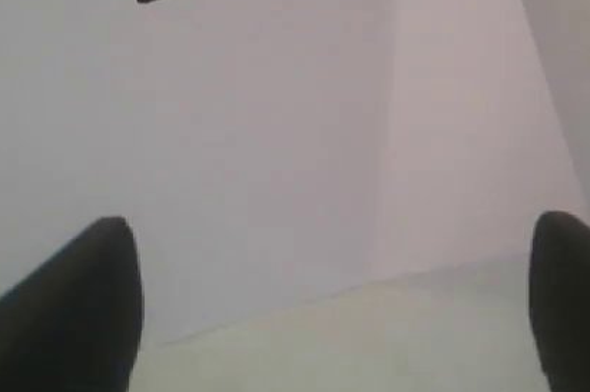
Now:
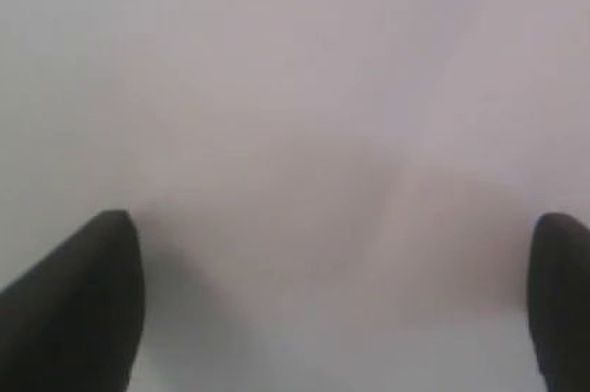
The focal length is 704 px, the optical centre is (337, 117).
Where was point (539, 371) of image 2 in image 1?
on the gripper
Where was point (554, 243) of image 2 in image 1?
on the gripper
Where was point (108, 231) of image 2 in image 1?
on the gripper
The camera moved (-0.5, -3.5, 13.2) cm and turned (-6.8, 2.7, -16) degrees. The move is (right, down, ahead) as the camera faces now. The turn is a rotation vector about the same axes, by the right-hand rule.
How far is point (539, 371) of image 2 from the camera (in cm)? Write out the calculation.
Same point in image 1: it moves with the camera, so can't triangulate
Depth by eye ≈ 10.5 cm
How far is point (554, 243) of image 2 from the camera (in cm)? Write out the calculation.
Same point in image 1: it moves with the camera, so can't triangulate
Depth by eye ≈ 10.9 cm
